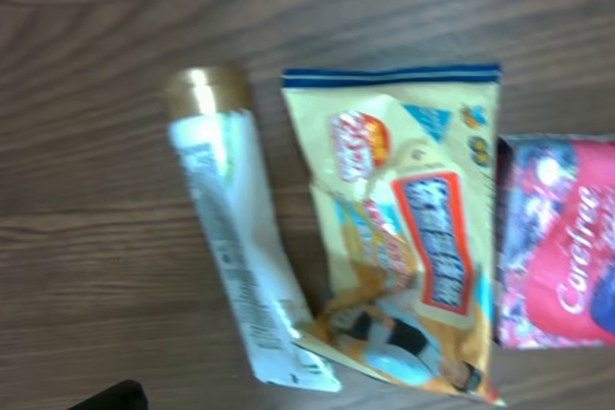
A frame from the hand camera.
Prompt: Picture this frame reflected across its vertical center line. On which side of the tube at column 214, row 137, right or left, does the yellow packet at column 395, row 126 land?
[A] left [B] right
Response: A

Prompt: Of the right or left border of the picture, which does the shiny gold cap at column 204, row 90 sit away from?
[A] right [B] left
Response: A

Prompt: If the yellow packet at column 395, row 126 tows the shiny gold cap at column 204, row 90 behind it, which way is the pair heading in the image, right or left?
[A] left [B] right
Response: B

